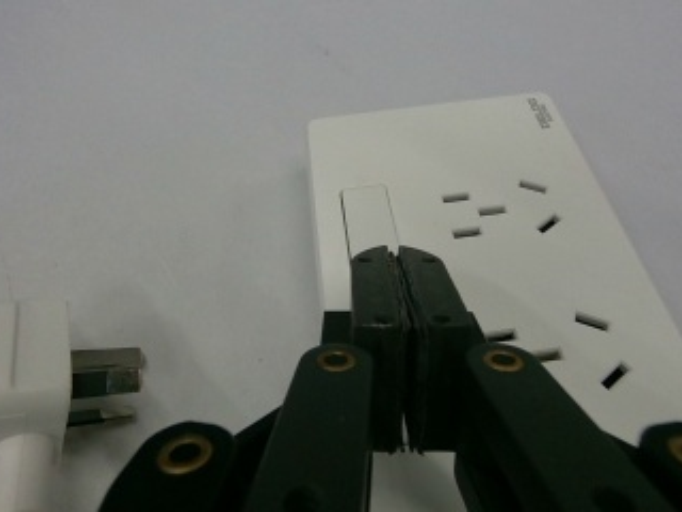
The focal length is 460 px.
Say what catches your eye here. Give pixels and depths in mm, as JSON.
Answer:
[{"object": "white plastic plug", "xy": [30, 374], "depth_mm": 104}, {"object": "white rectangular plastic power strip", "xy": [497, 214], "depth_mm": 131}]

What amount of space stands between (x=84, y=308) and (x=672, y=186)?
20.6cm

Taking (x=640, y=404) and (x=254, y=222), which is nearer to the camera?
(x=640, y=404)

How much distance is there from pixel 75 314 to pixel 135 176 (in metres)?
0.060

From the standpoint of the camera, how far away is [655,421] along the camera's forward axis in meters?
0.098

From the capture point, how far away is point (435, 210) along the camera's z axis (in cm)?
13.2

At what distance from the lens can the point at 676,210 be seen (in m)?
0.156

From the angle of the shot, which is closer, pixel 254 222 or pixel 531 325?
pixel 531 325

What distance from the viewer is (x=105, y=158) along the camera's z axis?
0.621 ft

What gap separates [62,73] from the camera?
0.224 meters

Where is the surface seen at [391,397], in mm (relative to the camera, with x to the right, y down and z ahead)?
(8, 24, 78)

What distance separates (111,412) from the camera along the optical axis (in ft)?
0.420

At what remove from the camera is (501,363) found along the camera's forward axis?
7.1 cm

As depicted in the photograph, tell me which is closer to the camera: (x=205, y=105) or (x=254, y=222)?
(x=254, y=222)

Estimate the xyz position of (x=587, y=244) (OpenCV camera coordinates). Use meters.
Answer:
(0.066, -0.003, 0.122)

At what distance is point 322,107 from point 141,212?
0.084 m

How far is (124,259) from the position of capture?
0.161m

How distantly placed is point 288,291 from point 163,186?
7.0cm
